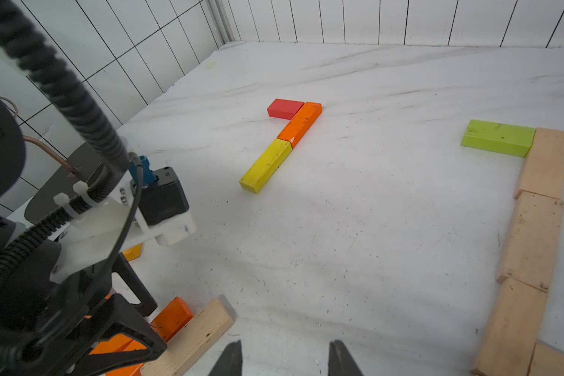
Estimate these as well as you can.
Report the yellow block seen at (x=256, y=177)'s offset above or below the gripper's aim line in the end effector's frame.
25 millimeters down
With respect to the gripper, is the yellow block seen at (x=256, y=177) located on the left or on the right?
Left
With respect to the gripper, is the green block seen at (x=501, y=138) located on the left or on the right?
Right
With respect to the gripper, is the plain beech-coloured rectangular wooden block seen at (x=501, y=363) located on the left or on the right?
Right
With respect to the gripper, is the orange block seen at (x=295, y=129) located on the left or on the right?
Right
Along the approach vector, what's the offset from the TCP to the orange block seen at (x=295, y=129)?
328 millimeters
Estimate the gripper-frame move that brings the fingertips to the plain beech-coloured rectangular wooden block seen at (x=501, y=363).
147 millimeters to the right; 74 millimeters down; 48 millimeters forward
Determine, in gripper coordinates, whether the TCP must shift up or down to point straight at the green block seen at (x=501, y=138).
Up
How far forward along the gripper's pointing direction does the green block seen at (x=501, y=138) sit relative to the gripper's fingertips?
217 millimeters
